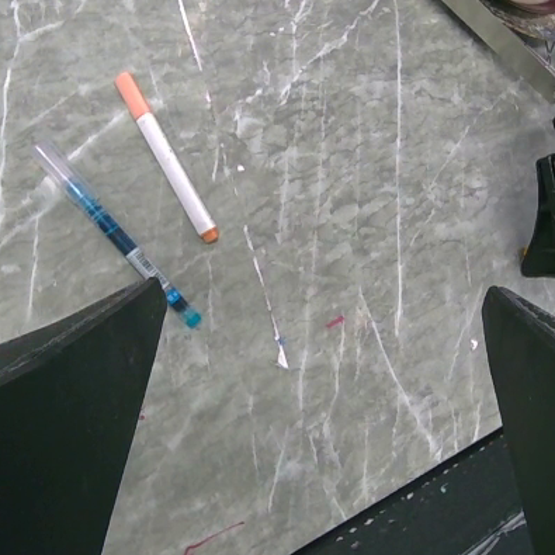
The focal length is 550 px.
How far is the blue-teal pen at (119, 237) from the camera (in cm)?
33.0
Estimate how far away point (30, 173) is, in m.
0.321
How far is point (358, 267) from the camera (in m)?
0.427
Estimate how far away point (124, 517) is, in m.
0.305
